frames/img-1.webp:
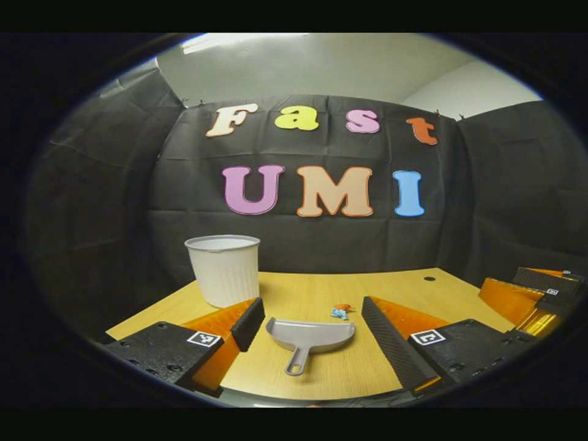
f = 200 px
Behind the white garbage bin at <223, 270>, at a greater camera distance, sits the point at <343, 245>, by 292mm.
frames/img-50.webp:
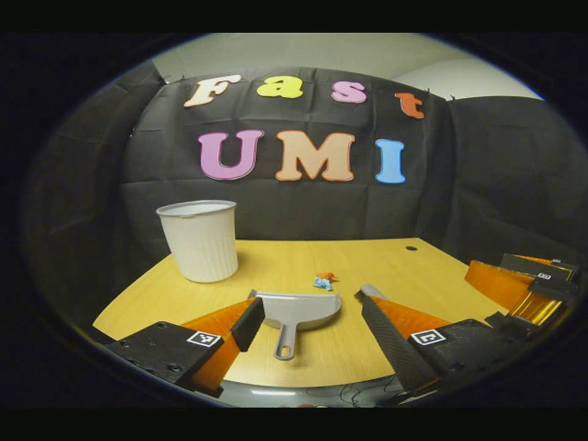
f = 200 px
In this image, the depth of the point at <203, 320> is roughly 91mm.
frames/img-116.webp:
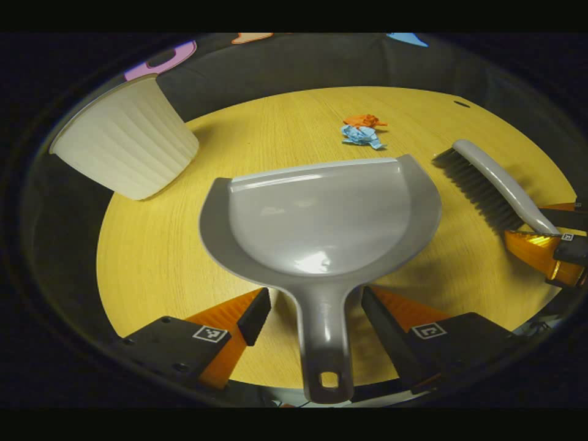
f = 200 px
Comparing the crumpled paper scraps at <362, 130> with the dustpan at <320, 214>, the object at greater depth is the crumpled paper scraps.
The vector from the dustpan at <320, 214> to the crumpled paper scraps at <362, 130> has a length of 157mm.
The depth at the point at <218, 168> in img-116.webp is 266mm.
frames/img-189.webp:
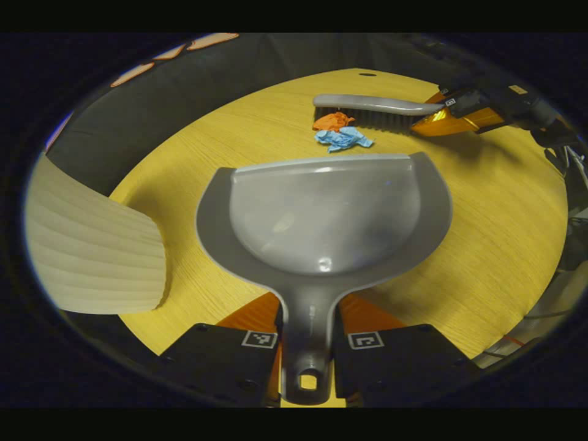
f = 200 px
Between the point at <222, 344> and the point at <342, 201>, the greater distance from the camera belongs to the point at <342, 201>.
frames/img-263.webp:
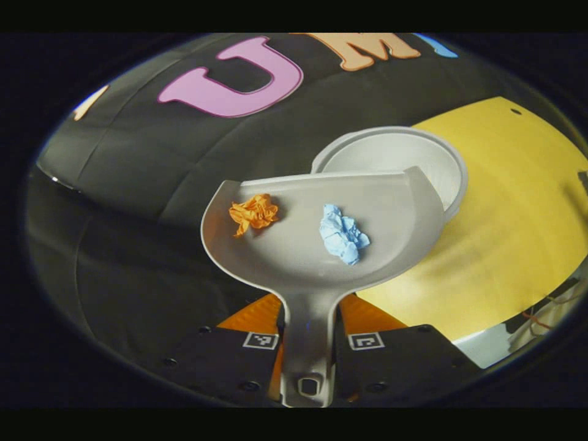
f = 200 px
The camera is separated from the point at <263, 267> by 157mm.
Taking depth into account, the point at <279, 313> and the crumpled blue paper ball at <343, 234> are 92mm apart.
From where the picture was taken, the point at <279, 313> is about 105mm away.
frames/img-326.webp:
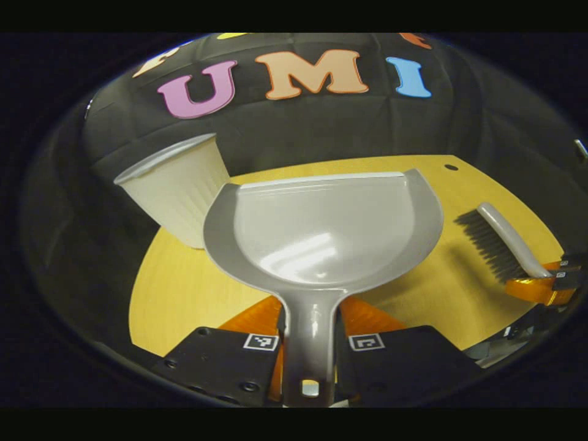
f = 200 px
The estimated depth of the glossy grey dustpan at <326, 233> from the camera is 166mm.
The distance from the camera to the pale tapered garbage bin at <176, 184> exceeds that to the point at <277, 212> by 65mm.
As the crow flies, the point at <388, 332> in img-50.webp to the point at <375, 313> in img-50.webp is 25mm.
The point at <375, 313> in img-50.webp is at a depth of 105mm.
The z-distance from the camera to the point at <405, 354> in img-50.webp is 56mm.
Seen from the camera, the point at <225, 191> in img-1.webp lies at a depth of 734mm.
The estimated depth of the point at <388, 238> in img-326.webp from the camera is 148mm.
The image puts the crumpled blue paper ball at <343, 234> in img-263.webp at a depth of 162mm.
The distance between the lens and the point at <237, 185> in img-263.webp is 212mm.
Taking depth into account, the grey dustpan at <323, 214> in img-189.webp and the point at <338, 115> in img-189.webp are 160mm apart.
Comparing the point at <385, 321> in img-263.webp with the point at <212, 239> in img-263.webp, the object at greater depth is the point at <212, 239> in img-263.webp.
